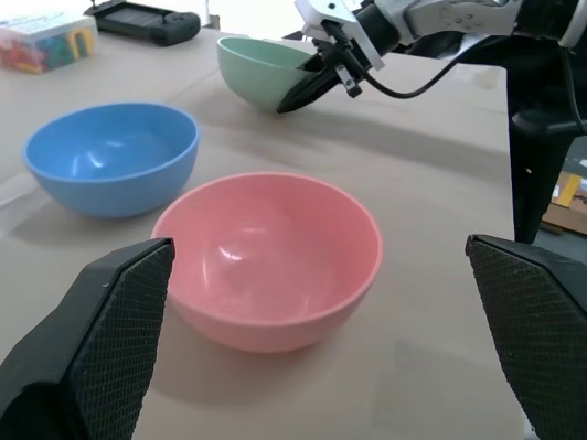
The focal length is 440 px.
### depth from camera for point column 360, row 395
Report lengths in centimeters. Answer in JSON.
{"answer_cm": 23.0}

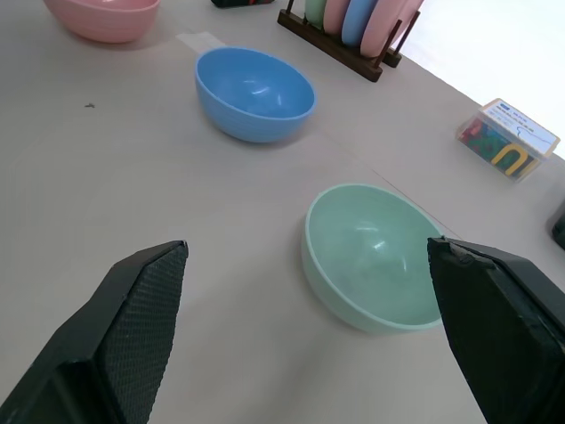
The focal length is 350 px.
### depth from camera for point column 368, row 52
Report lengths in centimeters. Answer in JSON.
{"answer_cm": 57.9}

